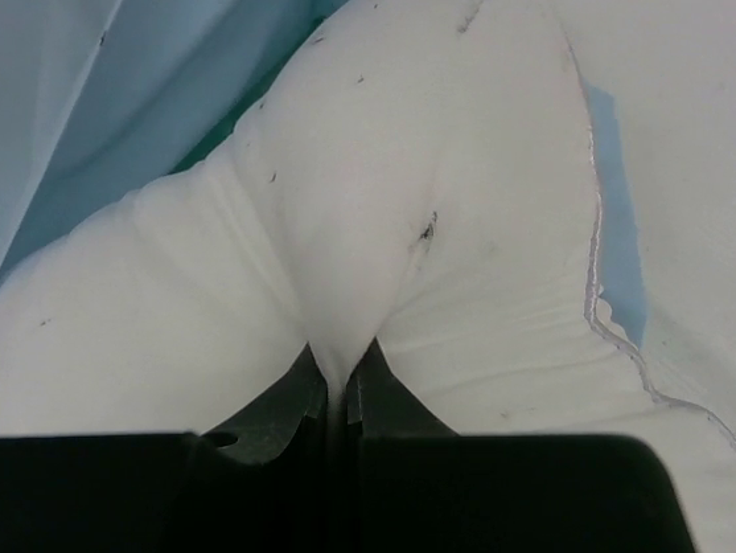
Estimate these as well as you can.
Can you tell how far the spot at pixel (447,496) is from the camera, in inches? 1.2 inches
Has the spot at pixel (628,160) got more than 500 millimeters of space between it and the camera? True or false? false
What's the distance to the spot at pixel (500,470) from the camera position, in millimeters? 33 millimeters
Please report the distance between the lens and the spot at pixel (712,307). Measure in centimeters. 30.2 centimeters
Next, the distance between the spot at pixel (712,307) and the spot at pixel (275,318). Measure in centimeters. 26.3 centimeters
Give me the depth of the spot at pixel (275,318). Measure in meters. 0.179 meters
